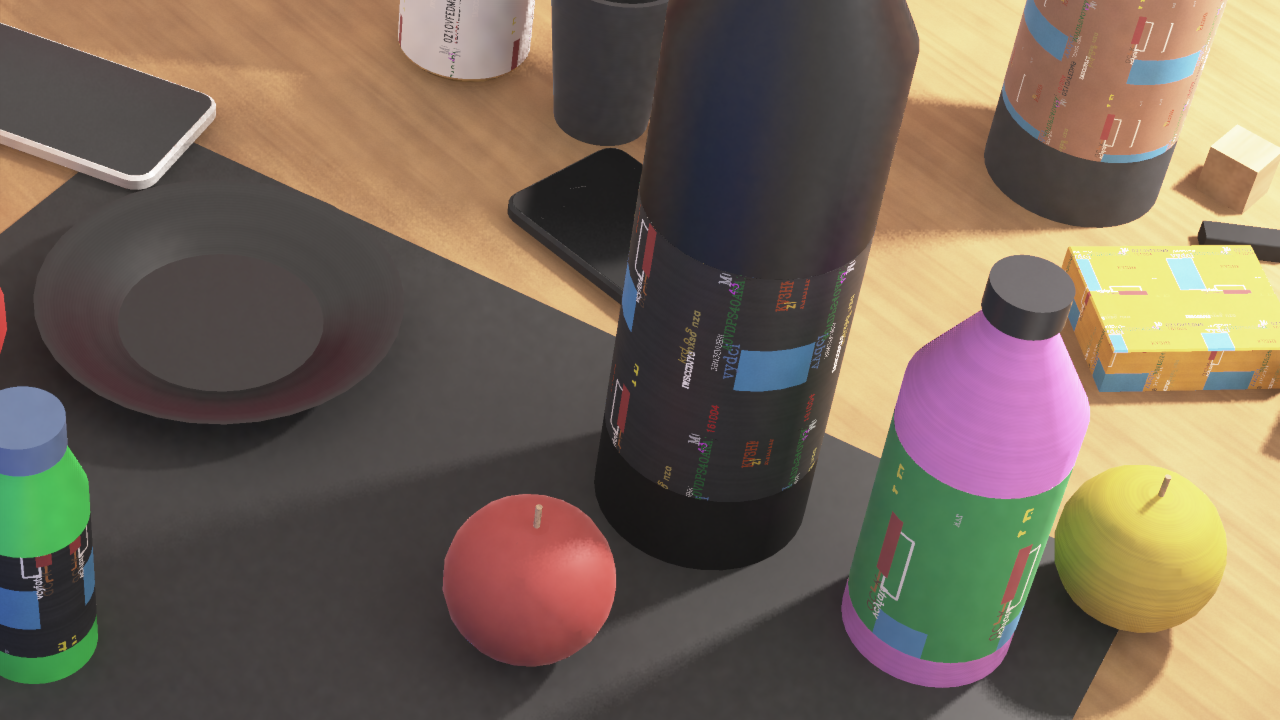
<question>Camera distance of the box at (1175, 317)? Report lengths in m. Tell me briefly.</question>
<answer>1.031 metres from the camera.</answer>
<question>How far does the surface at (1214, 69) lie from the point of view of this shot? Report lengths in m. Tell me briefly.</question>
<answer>It's 1.224 metres away.</answer>
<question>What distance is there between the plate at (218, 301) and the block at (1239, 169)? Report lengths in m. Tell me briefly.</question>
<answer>They're about 0.494 metres apart.</answer>
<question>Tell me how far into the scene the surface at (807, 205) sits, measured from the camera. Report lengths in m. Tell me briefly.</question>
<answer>Maybe 0.793 metres.</answer>
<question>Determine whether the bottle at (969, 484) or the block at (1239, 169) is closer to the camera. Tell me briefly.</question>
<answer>The bottle is nearer the lens.</answer>
